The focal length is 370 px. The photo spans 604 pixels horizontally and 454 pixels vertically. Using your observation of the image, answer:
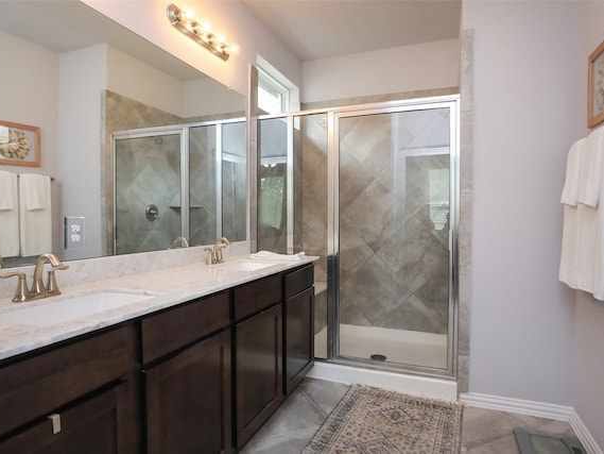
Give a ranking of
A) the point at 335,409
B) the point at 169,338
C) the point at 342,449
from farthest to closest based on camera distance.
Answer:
the point at 335,409 > the point at 342,449 > the point at 169,338

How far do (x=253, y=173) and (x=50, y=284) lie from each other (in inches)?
66.4

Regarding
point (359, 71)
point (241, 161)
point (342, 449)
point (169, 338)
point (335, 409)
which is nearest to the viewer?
point (169, 338)

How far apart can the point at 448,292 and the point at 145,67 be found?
7.54 feet

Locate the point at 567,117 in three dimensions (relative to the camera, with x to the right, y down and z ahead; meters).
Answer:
(1.50, -0.62, 2.05)

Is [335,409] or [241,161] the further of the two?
[241,161]

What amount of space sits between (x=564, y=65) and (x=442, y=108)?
2.22 ft

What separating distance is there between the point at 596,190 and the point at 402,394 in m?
1.61

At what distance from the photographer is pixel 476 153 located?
222cm

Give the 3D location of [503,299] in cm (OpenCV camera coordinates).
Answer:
(121, 43, 218)

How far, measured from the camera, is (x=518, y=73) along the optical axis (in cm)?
213

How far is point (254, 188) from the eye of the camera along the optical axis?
2789mm

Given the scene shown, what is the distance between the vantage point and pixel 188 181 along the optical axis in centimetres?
217

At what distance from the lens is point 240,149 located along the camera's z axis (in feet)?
8.56

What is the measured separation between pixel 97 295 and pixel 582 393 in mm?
2428

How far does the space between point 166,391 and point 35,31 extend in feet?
4.52

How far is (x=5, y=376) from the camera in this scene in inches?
31.0

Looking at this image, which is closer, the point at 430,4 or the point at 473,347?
the point at 473,347

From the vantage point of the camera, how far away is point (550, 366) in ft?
6.93

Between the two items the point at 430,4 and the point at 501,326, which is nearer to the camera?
the point at 501,326

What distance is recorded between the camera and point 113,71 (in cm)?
169

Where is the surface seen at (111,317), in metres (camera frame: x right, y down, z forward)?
(-0.53, 0.25, 1.03)

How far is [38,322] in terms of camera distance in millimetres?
1191
